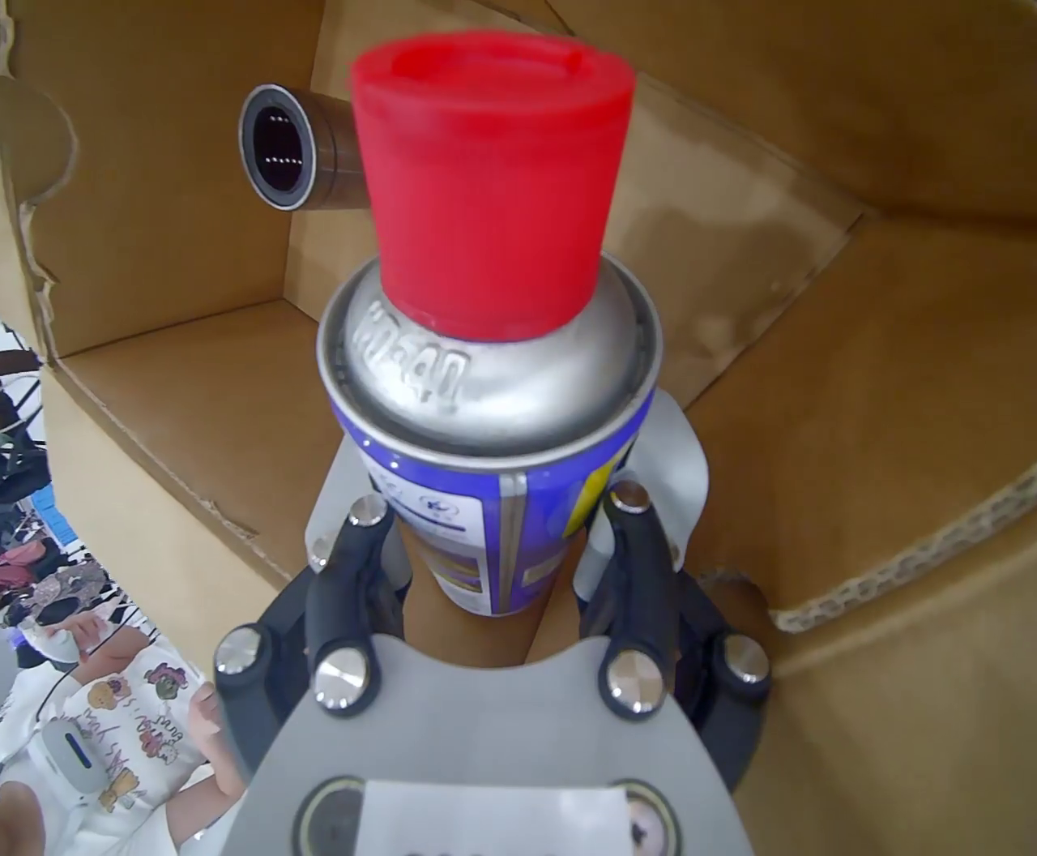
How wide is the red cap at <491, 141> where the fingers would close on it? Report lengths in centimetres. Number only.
3.3

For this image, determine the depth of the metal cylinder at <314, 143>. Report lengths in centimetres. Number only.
16.4

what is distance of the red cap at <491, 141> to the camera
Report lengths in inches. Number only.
1.6

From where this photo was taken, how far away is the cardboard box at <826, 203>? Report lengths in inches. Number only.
5.9

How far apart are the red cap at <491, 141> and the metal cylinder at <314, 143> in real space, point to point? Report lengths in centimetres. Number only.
17.2

